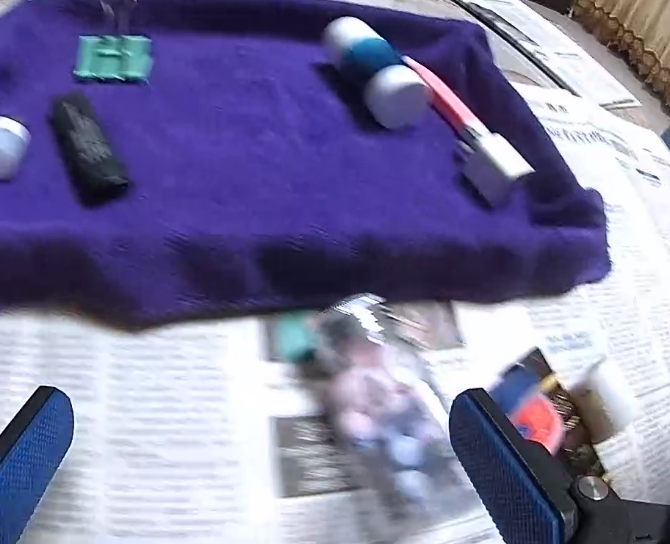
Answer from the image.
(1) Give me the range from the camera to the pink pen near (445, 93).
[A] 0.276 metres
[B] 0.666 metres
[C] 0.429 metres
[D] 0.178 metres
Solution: [A] 0.276 metres
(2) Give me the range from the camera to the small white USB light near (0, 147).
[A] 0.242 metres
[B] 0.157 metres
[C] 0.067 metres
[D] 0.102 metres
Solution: [B] 0.157 metres
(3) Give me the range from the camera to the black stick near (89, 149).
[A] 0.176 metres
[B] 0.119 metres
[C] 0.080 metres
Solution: [A] 0.176 metres
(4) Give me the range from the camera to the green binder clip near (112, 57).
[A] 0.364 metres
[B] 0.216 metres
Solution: [B] 0.216 metres
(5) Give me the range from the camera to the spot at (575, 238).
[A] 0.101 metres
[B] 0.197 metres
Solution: [B] 0.197 metres
